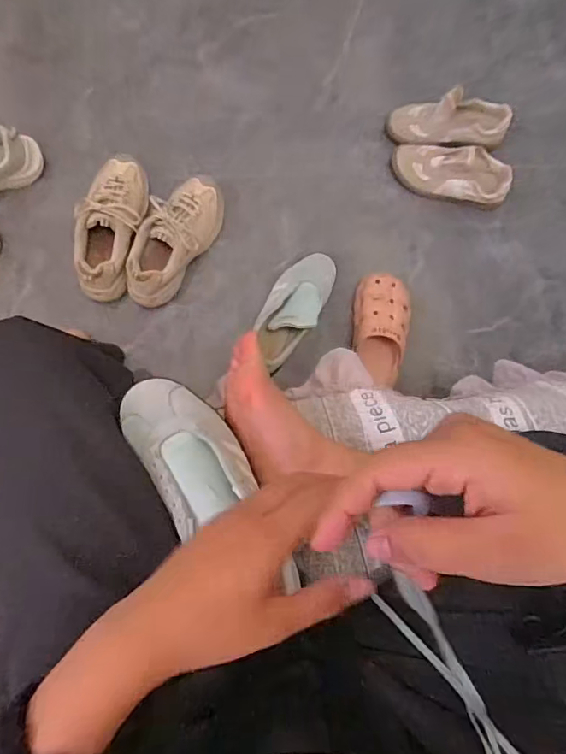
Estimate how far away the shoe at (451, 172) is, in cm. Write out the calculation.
Edges: (390, 161), (512, 181)
Actual span across the line of sight ≈ 24.2 cm
Apparent span = sqrt((512 - 390)^2 + (181 - 161)^2) = 124 px
Focal length ≈ 500 px
Distance = focal length * actual span / apparent span = 500 * 24.2 / 124 = 97.6 cm
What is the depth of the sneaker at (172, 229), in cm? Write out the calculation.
Edges: (213, 181), (130, 297)
Actual span across the line of sight ≈ 25.9 cm
Apparent span = sqrt((213 - 130)^2 + (297 - 181)^2) = 143 px
Distance = focal length * actual span / apparent span = 500 * 25.9 / 143 = 90.6 cm
